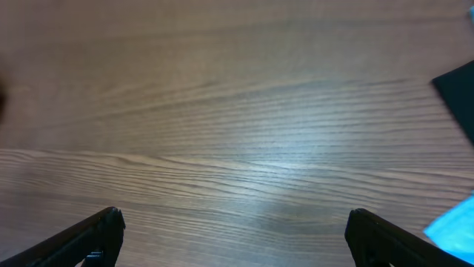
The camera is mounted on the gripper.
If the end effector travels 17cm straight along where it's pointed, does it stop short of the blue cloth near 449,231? No.
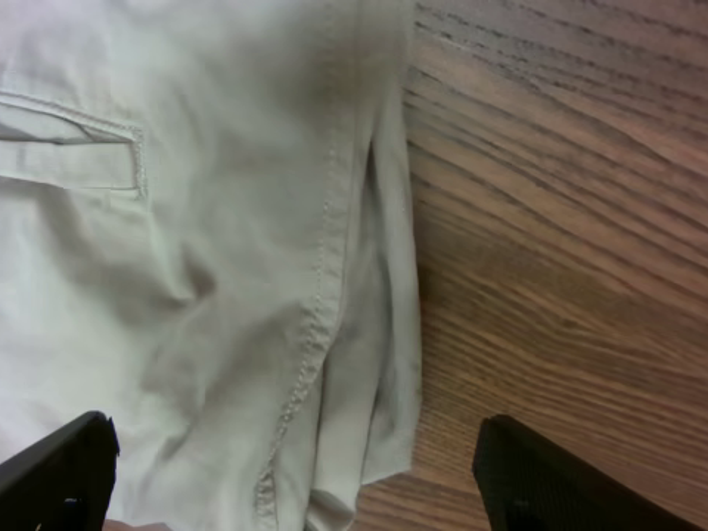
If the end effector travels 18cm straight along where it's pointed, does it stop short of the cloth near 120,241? No.
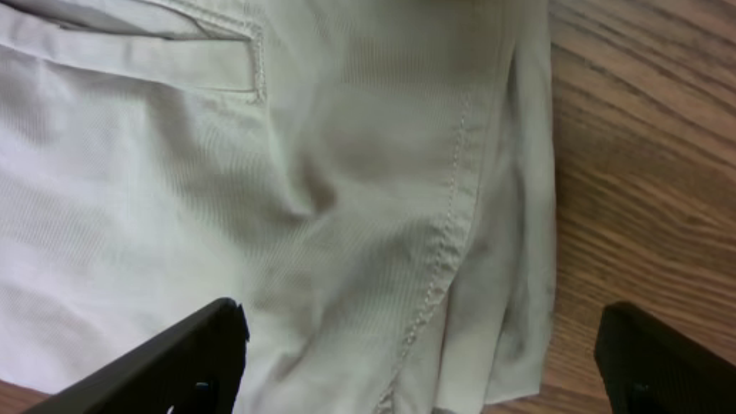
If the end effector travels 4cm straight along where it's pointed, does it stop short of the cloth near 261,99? Yes.
